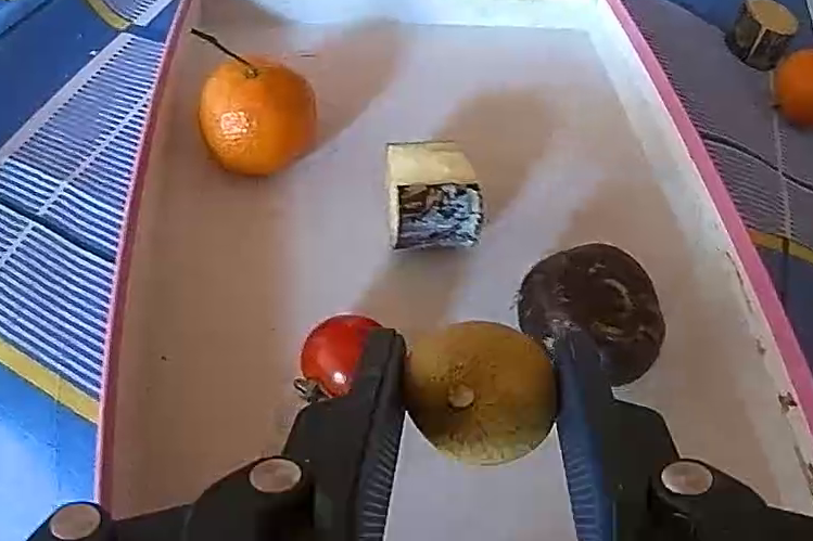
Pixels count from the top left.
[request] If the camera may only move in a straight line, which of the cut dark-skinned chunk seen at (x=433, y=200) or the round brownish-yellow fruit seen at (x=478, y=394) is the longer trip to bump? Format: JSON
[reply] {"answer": "the cut dark-skinned chunk"}
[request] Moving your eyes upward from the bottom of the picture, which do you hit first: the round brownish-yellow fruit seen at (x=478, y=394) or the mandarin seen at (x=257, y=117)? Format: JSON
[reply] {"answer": "the round brownish-yellow fruit"}
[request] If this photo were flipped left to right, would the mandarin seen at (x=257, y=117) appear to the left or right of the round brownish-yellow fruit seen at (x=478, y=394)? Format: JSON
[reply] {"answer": "right"}
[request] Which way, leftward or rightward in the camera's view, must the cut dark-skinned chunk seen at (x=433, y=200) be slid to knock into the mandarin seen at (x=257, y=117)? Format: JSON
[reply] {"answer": "leftward"}
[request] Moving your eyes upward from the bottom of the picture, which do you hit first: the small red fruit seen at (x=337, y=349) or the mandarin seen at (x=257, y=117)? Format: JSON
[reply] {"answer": "the small red fruit"}
